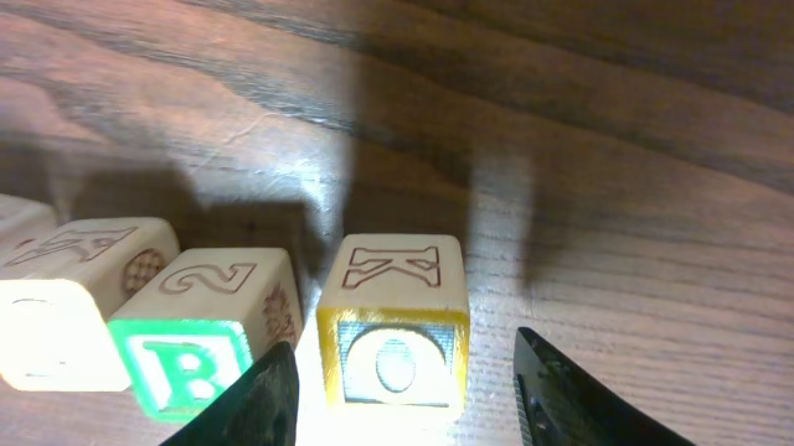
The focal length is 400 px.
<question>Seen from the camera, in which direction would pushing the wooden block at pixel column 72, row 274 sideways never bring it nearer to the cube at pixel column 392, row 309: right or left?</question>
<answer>Left</answer>
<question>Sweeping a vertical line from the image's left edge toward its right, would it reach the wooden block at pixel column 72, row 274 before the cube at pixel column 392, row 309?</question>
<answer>Yes</answer>
